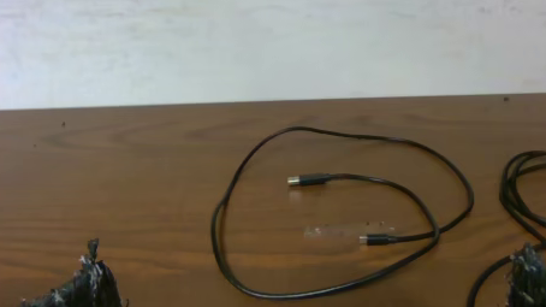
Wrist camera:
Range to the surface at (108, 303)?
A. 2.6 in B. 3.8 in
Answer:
B.
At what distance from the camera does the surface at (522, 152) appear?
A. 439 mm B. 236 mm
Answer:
A.
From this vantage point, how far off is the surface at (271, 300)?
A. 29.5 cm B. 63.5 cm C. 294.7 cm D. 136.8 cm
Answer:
A.
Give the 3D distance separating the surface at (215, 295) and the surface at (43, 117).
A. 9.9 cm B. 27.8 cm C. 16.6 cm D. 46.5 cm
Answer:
D.
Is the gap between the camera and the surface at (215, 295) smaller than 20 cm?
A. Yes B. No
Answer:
B.
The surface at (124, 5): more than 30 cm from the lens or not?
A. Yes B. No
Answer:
A.
